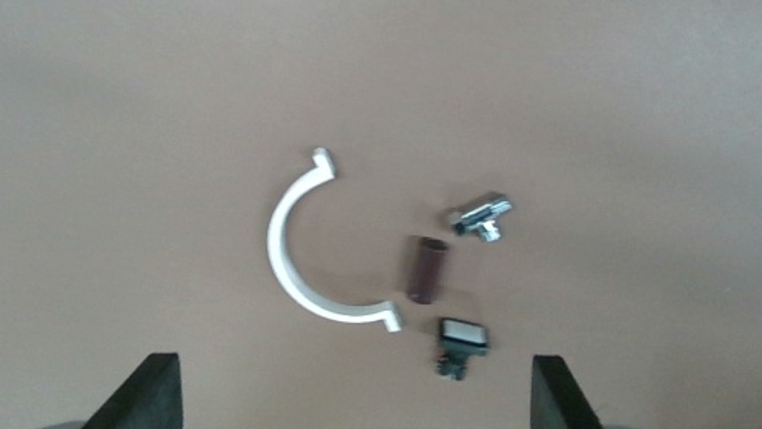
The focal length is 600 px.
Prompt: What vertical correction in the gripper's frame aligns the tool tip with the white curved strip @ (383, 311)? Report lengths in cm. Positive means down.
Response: 12.5

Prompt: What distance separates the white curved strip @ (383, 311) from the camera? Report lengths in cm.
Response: 60.3

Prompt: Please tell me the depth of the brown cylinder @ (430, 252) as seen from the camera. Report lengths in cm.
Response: 57.8

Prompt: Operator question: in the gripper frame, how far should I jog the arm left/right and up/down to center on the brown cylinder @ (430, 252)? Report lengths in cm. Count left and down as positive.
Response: (-4.6, 6.1)

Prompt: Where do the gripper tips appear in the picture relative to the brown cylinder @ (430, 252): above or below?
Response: below

